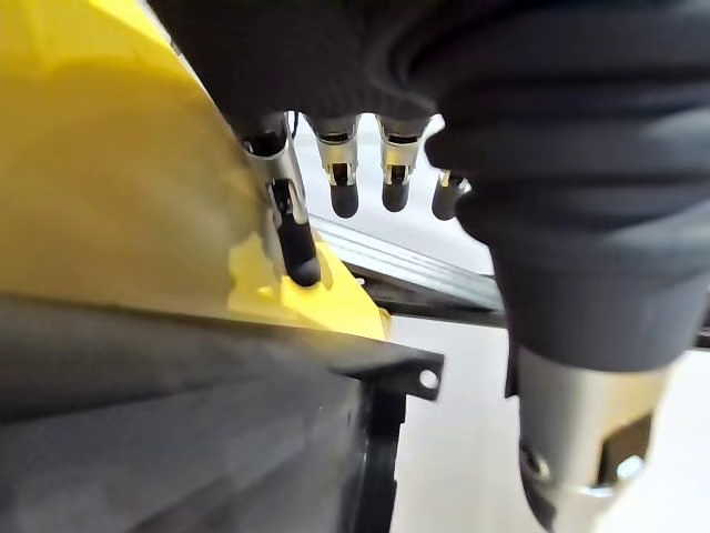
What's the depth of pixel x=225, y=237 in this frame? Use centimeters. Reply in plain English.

Pixel x=225, y=237 is at a depth of 14.2 cm.

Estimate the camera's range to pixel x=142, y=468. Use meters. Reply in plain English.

The distance between the lens and pixel x=142, y=468 is 0.076 m.

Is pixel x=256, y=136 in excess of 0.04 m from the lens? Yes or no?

Yes

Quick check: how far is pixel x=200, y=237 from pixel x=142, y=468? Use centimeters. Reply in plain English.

Taking depth into account, pixel x=200, y=237 and pixel x=142, y=468 are 8.3 cm apart.

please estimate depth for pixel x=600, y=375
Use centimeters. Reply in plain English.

Along the camera's viewing axis, pixel x=600, y=375 is 6.6 cm out.

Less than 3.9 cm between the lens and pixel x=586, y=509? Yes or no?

No

